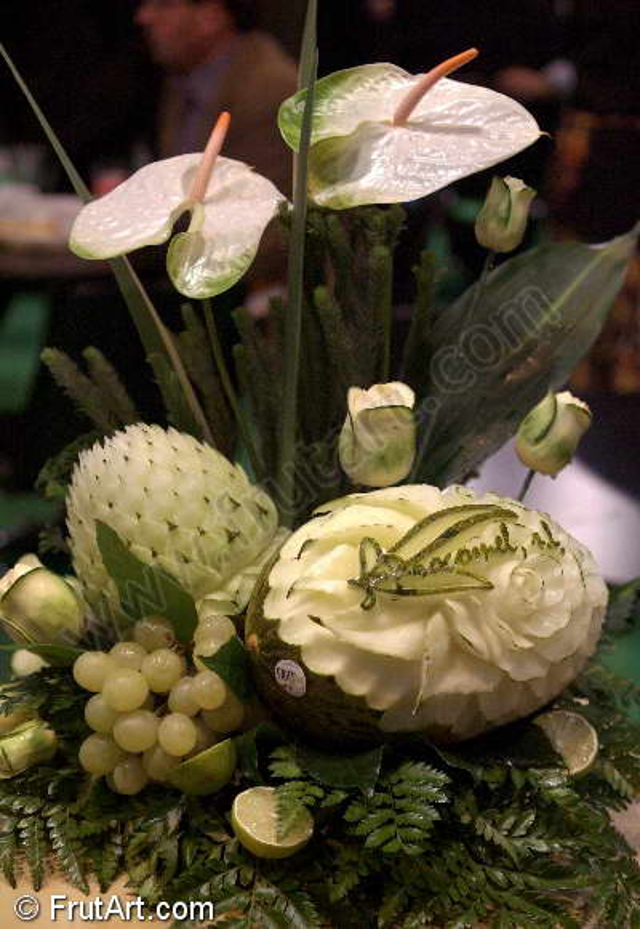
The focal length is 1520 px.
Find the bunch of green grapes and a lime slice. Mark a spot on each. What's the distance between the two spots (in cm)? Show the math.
Bunch of green grapes: at (154, 703), depth ≈ 101.8 cm
Lime slice: at (266, 825), depth ≈ 94.8 cm
Offset across the image ≈ 10.1 cm
Depth offset = 101.8 − 94.8 = 7.0 cm
Distance = √(offset across the image² + depth offset²) = √(10.1² + 7.0²) = 12.3 cm
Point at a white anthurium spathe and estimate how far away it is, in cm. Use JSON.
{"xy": [402, 133], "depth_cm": 103.2}
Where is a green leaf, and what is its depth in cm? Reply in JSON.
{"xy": [146, 587], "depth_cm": 102.0}
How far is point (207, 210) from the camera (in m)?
1.05
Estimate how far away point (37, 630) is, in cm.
104.7
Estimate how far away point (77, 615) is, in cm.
105.3
